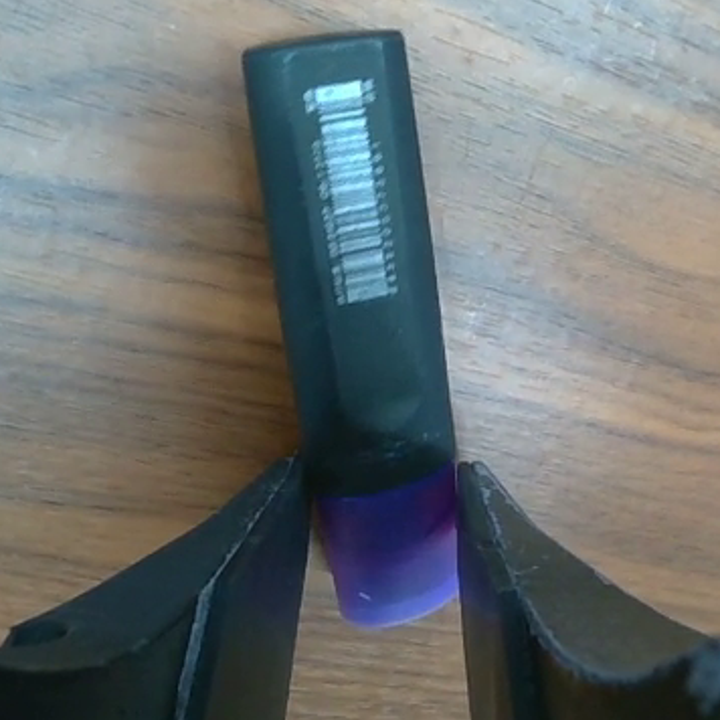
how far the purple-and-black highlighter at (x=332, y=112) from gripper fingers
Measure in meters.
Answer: 0.069
